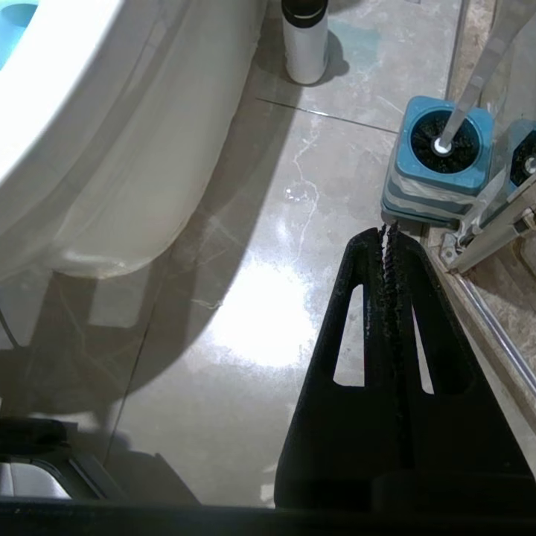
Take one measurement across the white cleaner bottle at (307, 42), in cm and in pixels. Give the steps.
Physical size ≈ 5.8 cm
Endpoints: (284, 42), (327, 42)
Apparent size = 327 - 284 = 43 px
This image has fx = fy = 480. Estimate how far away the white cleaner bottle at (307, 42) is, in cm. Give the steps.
Depth = focal length * physical size / apparent size = 480 * 5.8 / 43 = 64.7 cm
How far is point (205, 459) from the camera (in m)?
0.618
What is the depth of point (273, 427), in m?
0.631
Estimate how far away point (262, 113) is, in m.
0.715
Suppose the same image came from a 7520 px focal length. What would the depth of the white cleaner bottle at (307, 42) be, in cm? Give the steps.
Depth = focal length * physical size / apparent size = 7520 * 5.8 / 43 = 1014.3 cm
